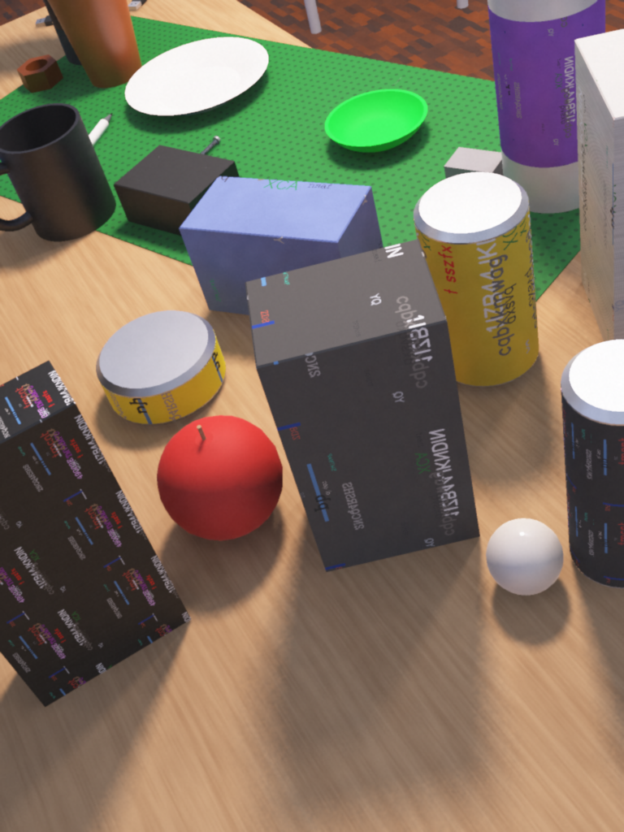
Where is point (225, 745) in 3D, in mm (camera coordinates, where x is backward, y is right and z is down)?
(-520, -44, 167)

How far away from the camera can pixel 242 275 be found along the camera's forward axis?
0.723m

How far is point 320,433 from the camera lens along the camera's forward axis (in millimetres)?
501

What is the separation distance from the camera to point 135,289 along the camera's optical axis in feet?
2.647

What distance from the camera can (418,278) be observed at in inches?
19.09

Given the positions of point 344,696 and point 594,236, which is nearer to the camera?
point 344,696

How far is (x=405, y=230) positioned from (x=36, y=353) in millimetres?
296

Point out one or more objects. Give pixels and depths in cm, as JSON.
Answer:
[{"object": "can", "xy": [161, 367], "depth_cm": 68.0}]

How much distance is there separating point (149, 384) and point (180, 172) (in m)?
0.244

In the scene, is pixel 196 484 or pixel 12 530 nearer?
pixel 12 530

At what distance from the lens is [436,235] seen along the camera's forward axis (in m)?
0.575

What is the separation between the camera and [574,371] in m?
0.463

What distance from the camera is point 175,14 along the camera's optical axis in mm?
1153

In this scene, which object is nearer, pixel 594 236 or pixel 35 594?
pixel 35 594

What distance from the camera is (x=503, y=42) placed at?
2.240 ft

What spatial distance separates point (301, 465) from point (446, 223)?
16.8 centimetres

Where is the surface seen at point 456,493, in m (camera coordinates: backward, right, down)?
(-0.546, 0.077, 0.041)

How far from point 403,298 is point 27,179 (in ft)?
1.541
